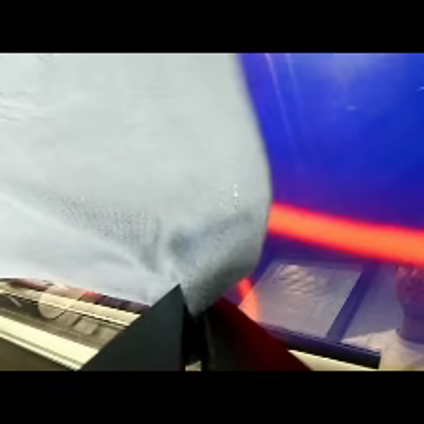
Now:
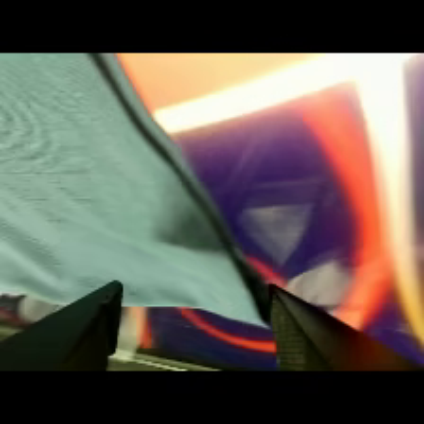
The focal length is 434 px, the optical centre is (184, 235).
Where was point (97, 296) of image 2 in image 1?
on the gripper
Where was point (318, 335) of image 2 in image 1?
on the gripper
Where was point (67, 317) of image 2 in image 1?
on the gripper
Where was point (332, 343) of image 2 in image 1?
on the gripper
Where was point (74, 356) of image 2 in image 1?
on the gripper
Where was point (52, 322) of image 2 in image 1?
on the gripper
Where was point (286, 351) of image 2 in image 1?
on the gripper
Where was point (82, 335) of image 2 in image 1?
on the gripper
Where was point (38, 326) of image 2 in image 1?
on the gripper
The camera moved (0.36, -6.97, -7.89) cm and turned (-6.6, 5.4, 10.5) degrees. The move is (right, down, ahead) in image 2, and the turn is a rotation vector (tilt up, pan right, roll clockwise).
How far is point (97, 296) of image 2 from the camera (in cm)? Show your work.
Same point in image 1: it moves with the camera, so can't triangulate
Estimated depth ≈ 14.6 cm
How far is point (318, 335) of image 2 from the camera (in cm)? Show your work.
Same point in image 1: it moves with the camera, so can't triangulate
Estimated depth ≈ 11.9 cm
